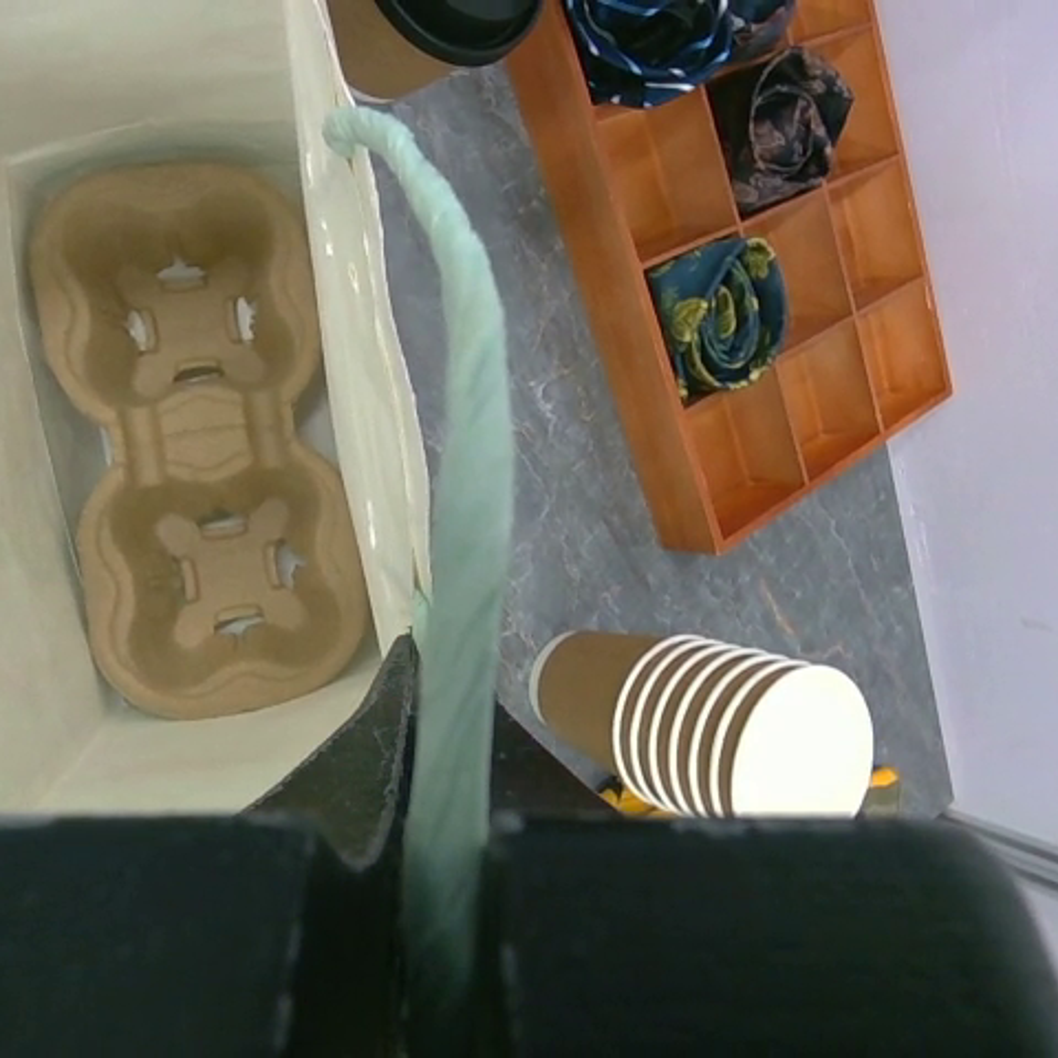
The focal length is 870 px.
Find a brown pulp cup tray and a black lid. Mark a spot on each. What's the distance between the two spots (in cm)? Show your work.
Brown pulp cup tray: at (173, 274), depth ≈ 35.4 cm
Black lid: at (457, 31), depth ≈ 35.1 cm
Offset across the image ≈ 15.3 cm
Depth offset = 35.4 - 35.1 = 0.3 cm
Total distance = √(offset across the image² + depth offset²) = √(15.3² + 0.3²) = 15.3 cm
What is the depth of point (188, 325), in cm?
35.5
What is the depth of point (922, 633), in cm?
70.7
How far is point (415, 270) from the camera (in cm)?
45.1
